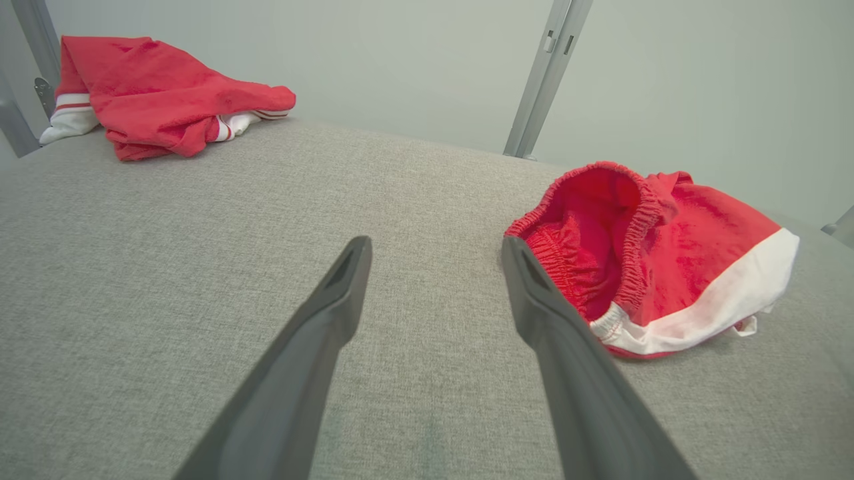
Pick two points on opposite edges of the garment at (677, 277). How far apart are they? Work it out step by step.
Physical size ≈ 16.6 cm
Endpoints: (546, 192), (754, 327)
Size in pixels = √((754 − 546)² + (327 − 192)²) = 248 px
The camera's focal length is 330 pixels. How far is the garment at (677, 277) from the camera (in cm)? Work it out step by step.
Depth = focal length × physical size ÷ size in pixels = 330 × 16.6 ÷ 248 = 22.1 cm
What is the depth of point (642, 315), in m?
0.191
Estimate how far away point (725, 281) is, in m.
0.211
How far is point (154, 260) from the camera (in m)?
0.199
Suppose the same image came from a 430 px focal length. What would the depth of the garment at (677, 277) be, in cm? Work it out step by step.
Depth = focal length × physical size ÷ size in pixels = 430 × 16.6 ÷ 248 = 28.8 cm
